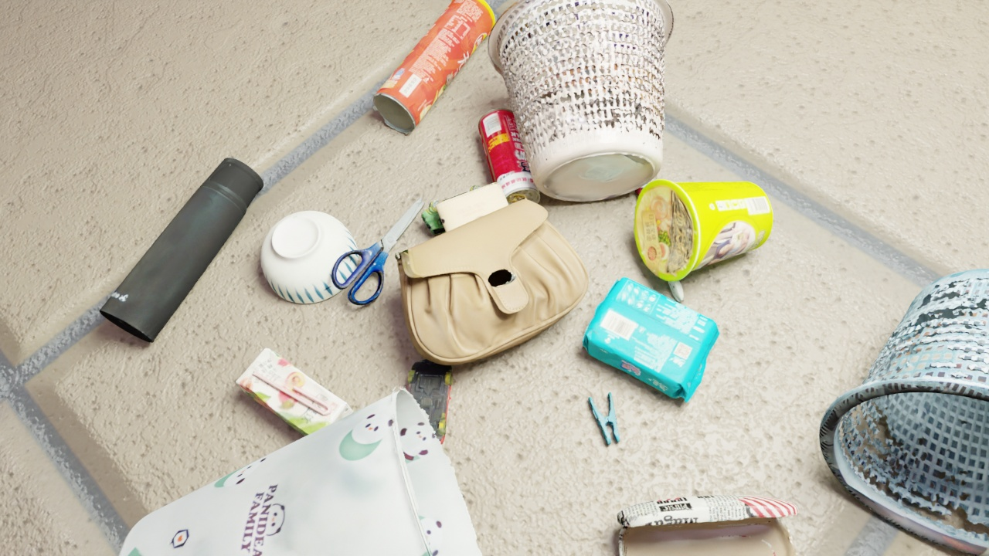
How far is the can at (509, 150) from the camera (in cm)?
89.6
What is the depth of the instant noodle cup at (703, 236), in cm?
79.2
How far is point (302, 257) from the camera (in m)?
0.819
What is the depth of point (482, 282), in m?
0.721
